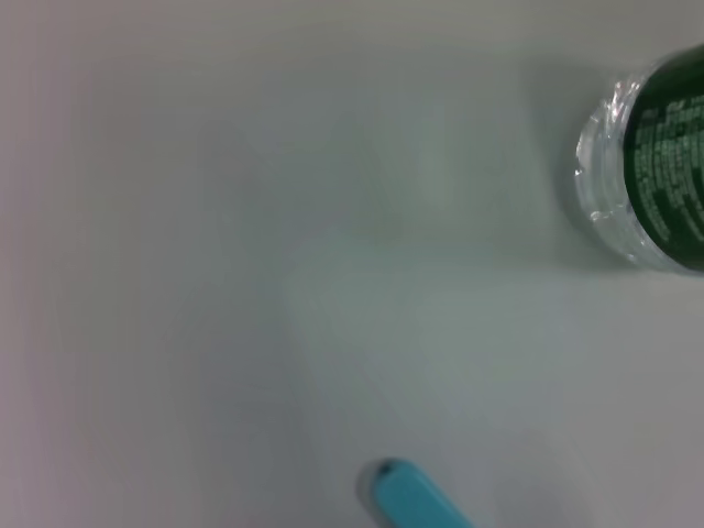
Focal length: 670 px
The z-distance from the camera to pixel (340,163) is 7.0 in.
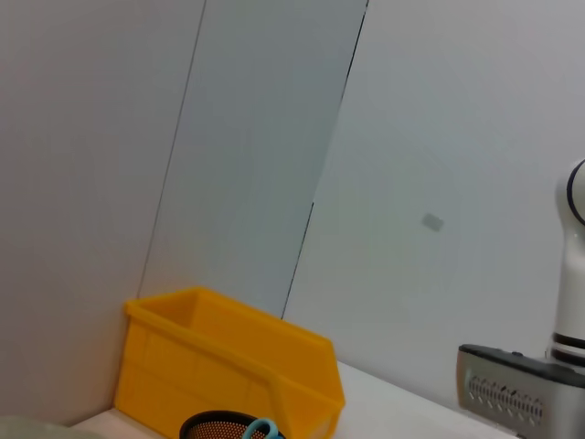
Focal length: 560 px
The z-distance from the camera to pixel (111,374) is 22.8 in.
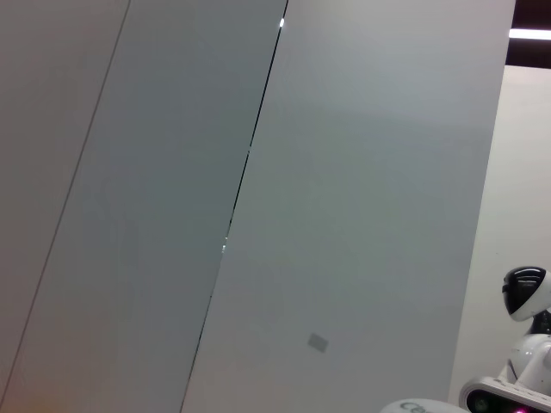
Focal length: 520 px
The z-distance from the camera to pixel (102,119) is 22.5 in.
